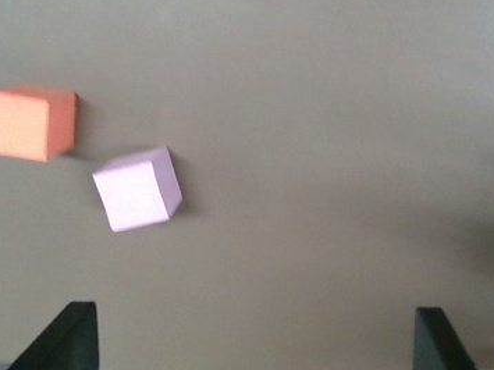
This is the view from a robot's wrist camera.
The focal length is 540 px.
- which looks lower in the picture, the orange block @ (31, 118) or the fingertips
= the fingertips
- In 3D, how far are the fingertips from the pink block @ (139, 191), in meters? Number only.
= 0.381
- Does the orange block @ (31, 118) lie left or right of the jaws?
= left
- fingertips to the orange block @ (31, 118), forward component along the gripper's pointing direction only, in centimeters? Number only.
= 35.0
